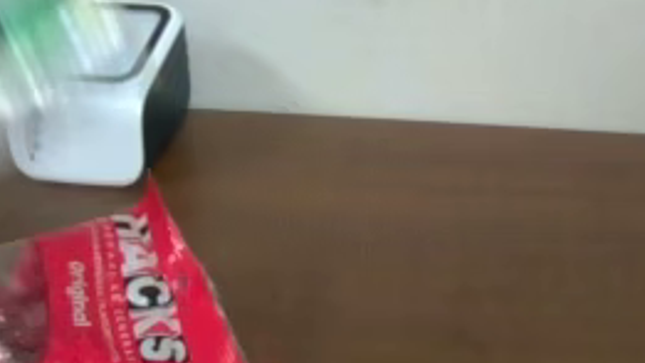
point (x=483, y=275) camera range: 0.44 meters
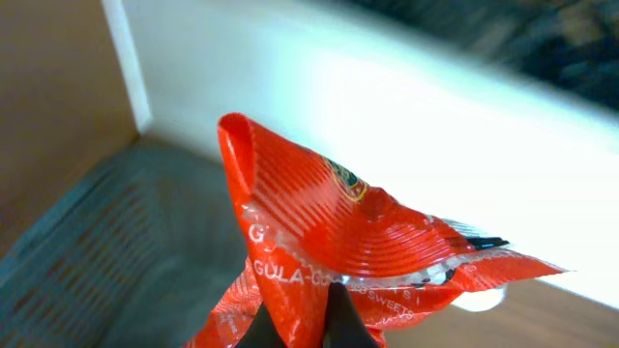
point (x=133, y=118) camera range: 0.53 meters
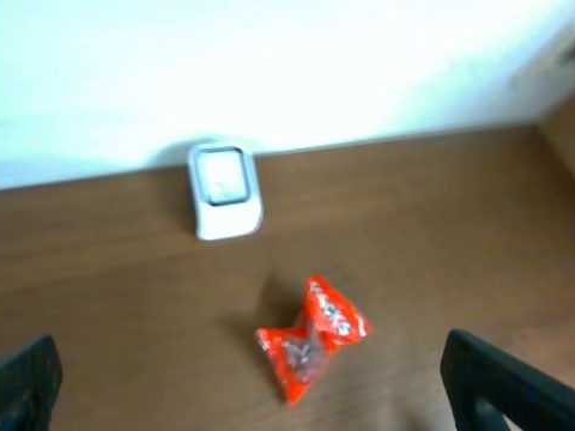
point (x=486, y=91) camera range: 0.78 meters
